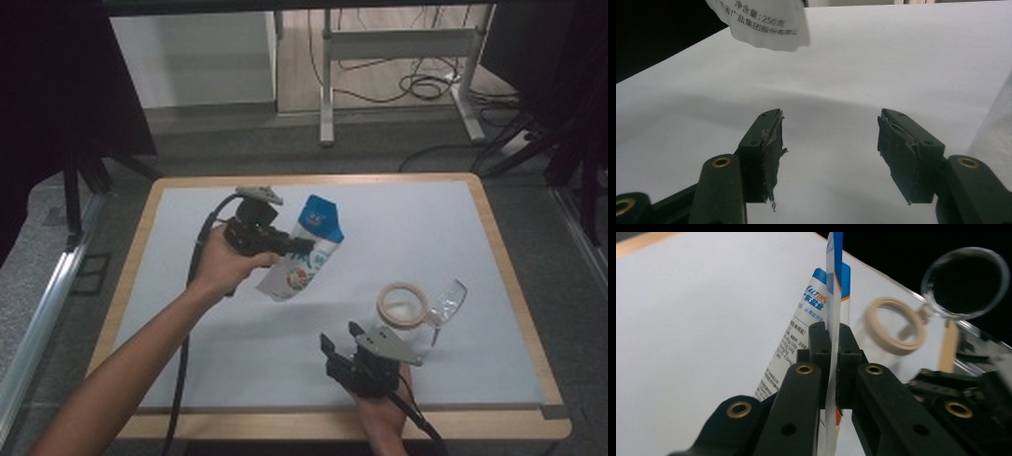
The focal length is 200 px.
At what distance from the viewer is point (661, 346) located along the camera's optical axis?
9.58 inches

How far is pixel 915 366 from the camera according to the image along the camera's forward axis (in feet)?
1.139

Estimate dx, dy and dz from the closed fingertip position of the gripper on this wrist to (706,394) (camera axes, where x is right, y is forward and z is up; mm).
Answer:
(-129, 124, -62)

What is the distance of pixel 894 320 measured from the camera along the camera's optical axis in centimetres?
38.5

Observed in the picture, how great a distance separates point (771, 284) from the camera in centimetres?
34.5

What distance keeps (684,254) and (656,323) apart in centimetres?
13.7

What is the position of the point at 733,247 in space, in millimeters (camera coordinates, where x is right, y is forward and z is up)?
(-145, 362, 174)

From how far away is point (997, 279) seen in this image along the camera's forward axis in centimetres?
20.8

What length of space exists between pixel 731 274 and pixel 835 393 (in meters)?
0.311

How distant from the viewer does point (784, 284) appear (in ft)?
1.155

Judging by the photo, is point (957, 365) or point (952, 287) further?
point (957, 365)

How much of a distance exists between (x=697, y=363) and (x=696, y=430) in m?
0.077

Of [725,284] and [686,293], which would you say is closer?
[686,293]

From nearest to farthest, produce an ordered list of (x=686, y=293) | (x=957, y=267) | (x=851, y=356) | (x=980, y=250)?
1. (x=851, y=356)
2. (x=980, y=250)
3. (x=957, y=267)
4. (x=686, y=293)

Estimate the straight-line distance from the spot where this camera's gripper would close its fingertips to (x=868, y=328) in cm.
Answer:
14.6

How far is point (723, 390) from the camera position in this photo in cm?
23.9

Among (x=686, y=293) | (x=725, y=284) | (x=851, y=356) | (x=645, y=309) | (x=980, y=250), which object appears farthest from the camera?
(x=725, y=284)

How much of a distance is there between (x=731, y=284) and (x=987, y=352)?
1.790 m

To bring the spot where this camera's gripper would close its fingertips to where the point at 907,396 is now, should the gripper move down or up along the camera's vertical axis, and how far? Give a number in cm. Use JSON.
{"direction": "down", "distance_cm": 2.1}

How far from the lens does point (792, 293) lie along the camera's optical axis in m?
0.347

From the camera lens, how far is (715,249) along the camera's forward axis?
34.7cm

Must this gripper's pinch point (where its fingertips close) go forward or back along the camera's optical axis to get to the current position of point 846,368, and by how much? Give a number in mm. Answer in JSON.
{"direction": "back", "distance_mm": 22}

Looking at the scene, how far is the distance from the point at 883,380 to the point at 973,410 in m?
0.027

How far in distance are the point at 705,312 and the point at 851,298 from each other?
0.251m

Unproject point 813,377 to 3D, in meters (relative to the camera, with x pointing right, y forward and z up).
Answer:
(0.000, 0.074, -0.012)

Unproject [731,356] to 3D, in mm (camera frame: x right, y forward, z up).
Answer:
(-107, 262, -16)

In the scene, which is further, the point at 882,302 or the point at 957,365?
the point at 957,365
